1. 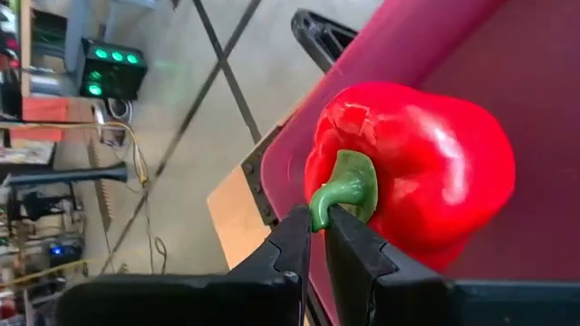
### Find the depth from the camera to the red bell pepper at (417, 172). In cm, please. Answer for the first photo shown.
9.7

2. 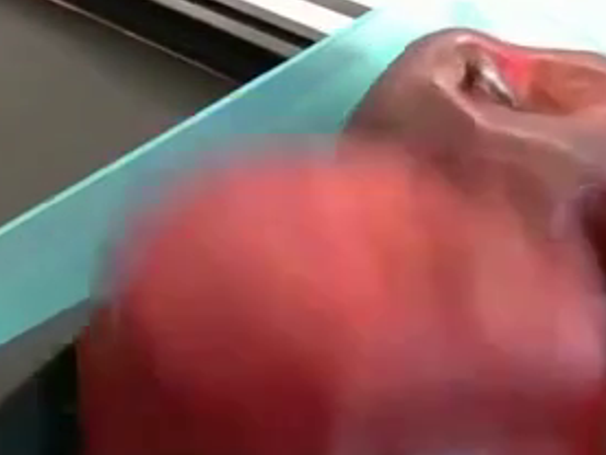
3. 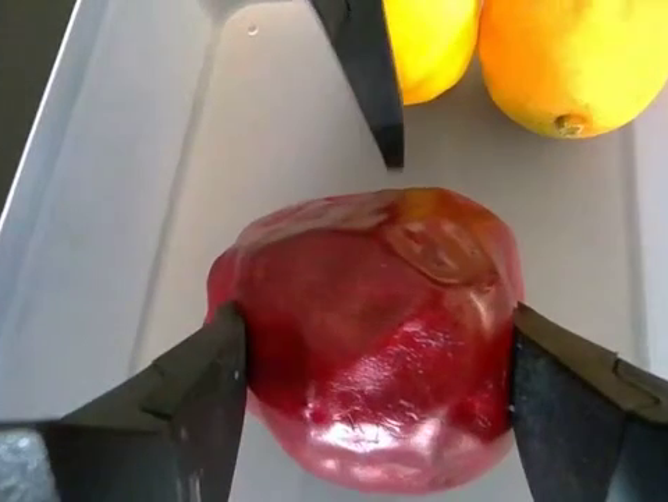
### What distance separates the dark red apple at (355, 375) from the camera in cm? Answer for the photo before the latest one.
7.2

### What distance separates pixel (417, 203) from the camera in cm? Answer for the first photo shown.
9.5

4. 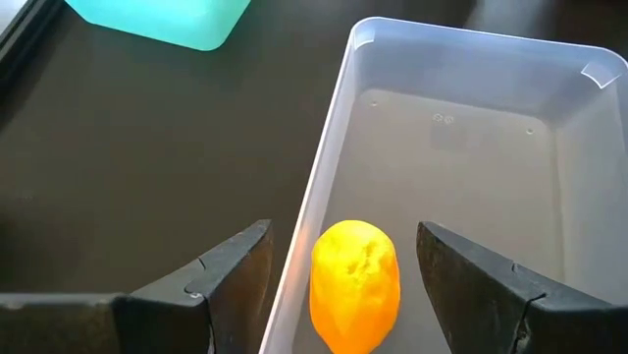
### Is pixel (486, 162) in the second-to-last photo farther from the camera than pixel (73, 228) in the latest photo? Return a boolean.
false

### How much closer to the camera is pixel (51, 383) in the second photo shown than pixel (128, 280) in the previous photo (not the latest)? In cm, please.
7.8

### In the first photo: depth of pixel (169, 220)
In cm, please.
260.2

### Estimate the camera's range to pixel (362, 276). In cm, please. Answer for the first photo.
6.5

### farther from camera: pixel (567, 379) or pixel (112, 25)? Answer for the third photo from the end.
pixel (112, 25)

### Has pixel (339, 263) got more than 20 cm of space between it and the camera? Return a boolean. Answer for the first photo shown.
false

